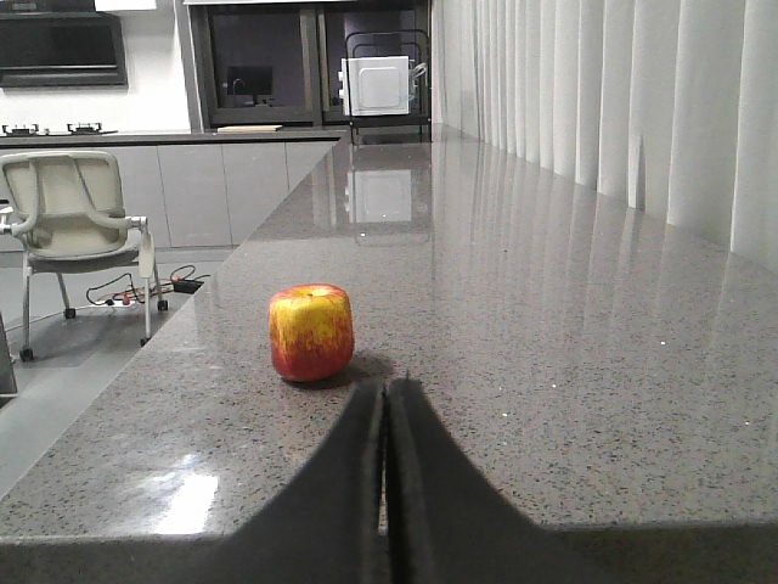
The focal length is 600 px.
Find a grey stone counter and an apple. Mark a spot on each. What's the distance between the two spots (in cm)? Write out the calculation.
Grey stone counter: at (573, 366), depth ≈ 46.6 cm
Apple: at (311, 332), depth ≈ 43.1 cm
Offset in the image plane ≈ 20.1 cm
Depth offset = 46.6 − 43.1 = 3.5 cm
Distance = √(offset in the image plane² + depth offset²) = √(20.1² + 3.5²) = 20.4 cm
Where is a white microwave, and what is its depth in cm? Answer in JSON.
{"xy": [377, 84], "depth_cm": 274.9}
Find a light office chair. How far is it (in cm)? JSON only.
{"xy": [72, 207], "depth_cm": 251.1}
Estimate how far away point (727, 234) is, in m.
0.86
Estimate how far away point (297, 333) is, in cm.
42.9
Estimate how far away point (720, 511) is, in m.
0.30
